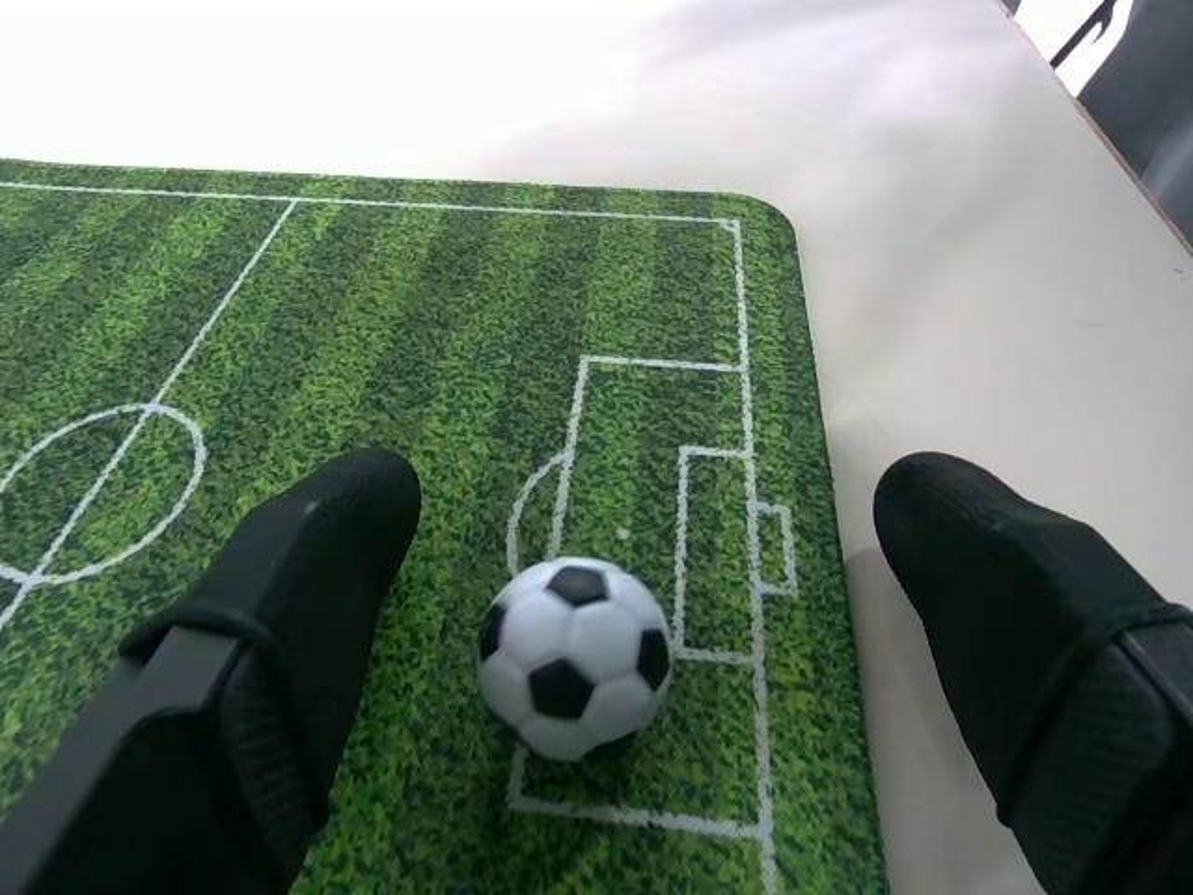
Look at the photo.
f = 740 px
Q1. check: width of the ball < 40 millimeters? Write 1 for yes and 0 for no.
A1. 1

